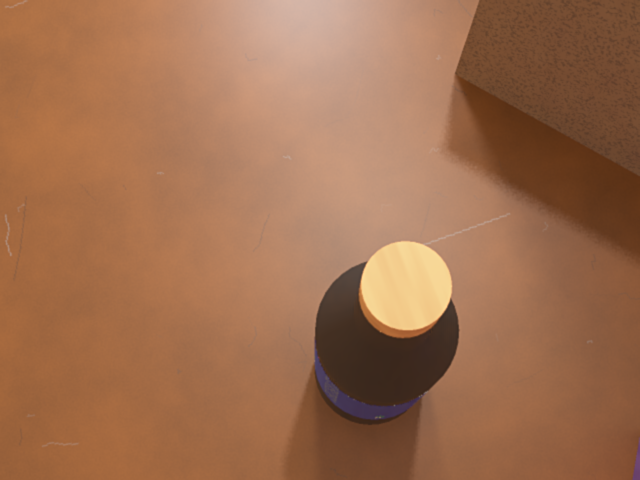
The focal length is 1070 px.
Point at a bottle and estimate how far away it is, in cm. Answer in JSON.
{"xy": [385, 333], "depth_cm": 36.7}
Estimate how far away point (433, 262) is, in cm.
35.7
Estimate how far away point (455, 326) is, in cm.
43.9
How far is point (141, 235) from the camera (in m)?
0.596
